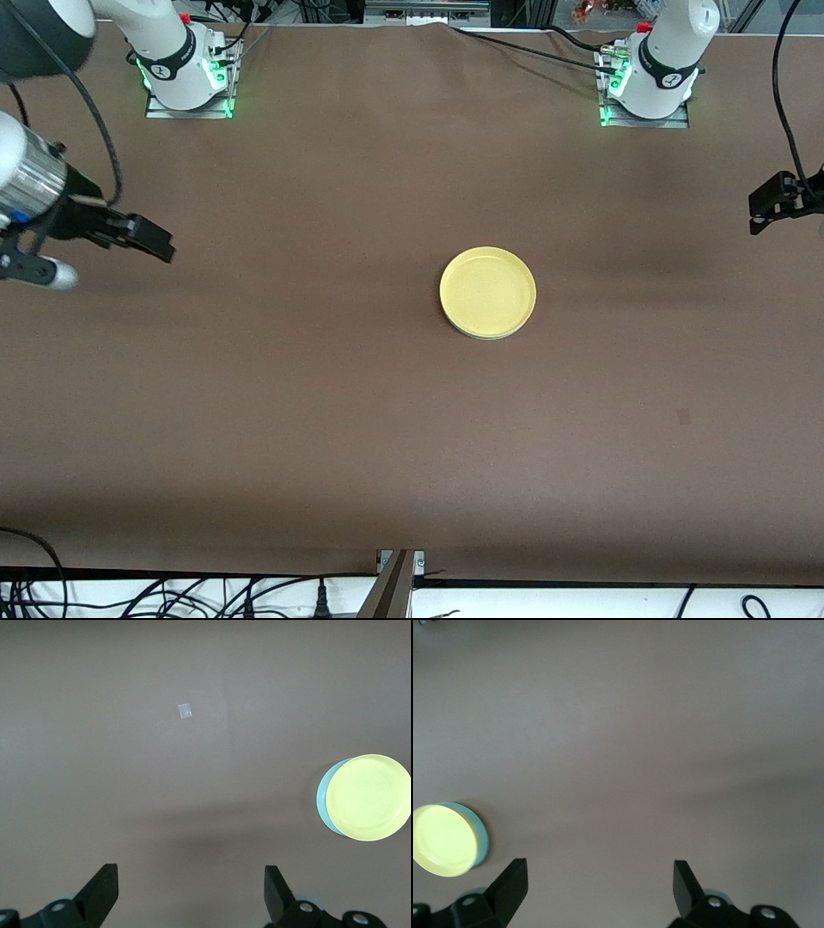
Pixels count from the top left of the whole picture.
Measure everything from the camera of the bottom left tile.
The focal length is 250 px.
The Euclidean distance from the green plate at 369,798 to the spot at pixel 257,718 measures 29.5 cm.
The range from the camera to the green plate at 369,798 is 53.0 cm.
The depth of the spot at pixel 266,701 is 52.9 cm.
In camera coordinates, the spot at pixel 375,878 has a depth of 56.3 cm.
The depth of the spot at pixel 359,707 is 52.6 cm.
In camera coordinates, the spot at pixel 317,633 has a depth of 50.9 cm.
